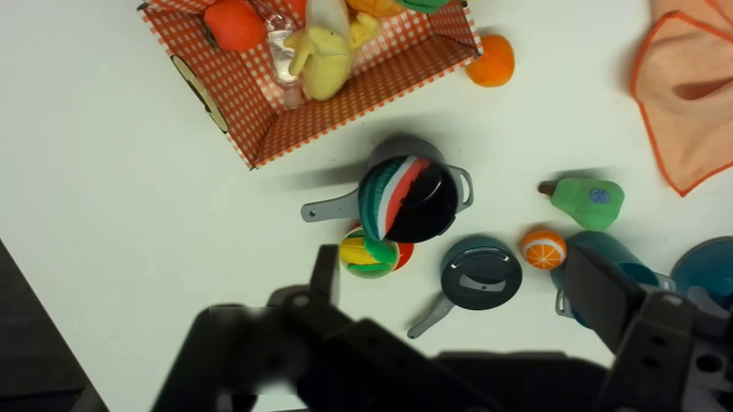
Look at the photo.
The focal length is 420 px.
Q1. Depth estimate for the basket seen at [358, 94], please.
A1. Depth: 44.2 centimetres.

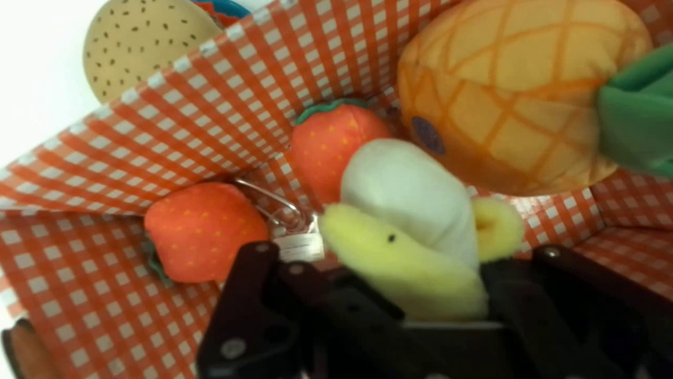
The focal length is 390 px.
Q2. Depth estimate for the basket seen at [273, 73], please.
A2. Depth: 15.4 centimetres.

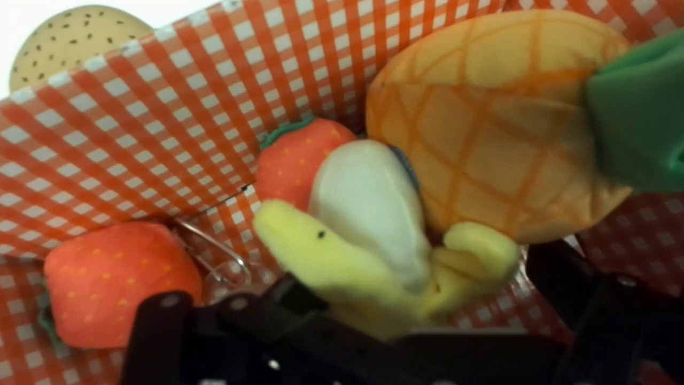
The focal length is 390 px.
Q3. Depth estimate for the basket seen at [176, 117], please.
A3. Depth: 13.8 centimetres.

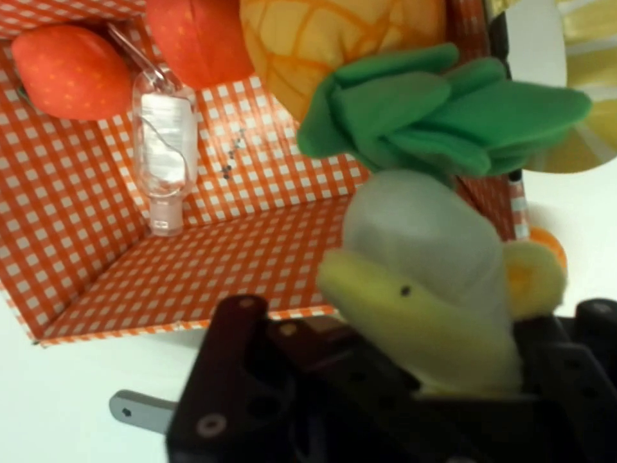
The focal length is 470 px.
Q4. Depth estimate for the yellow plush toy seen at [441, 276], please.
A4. Depth: 11.2 centimetres.

